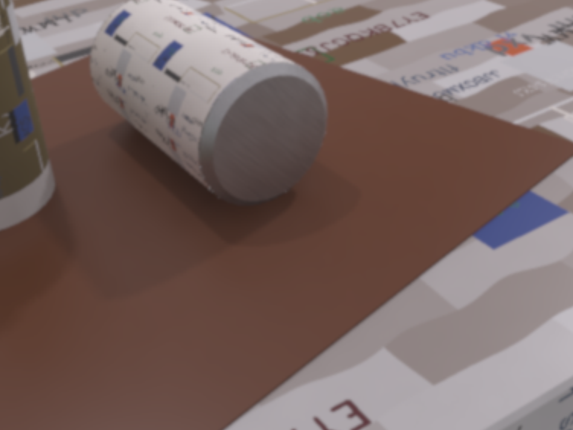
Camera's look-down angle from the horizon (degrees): 35
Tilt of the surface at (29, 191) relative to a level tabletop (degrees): 90
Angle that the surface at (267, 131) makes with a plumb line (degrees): 0
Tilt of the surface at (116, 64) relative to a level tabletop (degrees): 64
